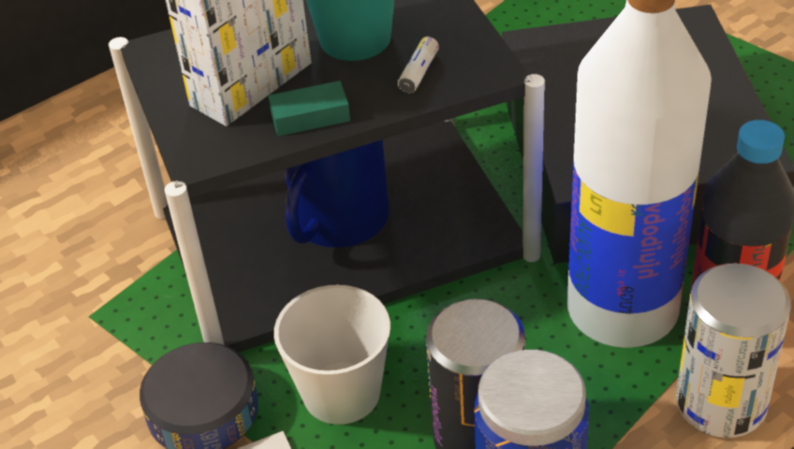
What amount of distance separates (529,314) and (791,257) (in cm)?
22.2

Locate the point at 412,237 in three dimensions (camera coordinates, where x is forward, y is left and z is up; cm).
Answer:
(110.0, -1.3, -1.1)

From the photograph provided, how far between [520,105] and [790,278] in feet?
0.884

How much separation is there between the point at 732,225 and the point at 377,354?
26.5 centimetres

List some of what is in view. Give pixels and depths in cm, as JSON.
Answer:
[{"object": "can", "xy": [198, 397], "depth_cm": 96.7}]

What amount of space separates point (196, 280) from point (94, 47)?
49.7 cm

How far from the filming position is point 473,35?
1.004m

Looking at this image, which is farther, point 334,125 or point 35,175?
point 35,175

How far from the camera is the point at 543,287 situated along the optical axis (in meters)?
1.068

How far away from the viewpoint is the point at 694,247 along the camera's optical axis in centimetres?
108.9

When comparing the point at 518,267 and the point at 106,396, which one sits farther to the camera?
the point at 518,267

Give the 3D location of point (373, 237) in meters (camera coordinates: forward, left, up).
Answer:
(1.103, 0.020, -0.011)

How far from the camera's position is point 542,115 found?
0.980 meters

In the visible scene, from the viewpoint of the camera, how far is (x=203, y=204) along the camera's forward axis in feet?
3.750

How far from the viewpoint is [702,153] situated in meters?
1.065

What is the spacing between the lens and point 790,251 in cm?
107.9

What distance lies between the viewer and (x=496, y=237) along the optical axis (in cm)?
109.4

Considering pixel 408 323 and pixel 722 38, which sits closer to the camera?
pixel 408 323
